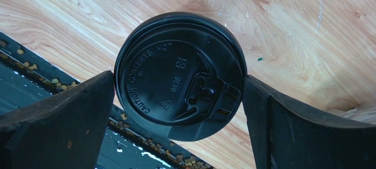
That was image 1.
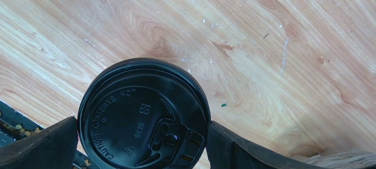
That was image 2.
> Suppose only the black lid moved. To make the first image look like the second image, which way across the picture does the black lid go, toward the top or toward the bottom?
Toward the bottom
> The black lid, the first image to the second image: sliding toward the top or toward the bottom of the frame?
Toward the bottom
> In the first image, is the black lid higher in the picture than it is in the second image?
Yes
